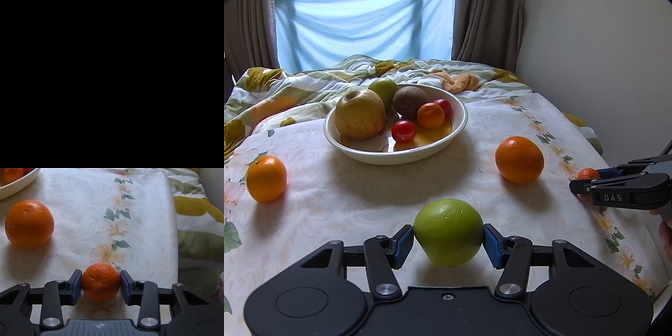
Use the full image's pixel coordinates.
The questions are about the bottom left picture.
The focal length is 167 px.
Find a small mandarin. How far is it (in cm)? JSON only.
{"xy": [100, 282], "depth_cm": 12.0}
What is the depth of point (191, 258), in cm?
38.1
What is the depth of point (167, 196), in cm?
25.8
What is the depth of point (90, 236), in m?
0.20
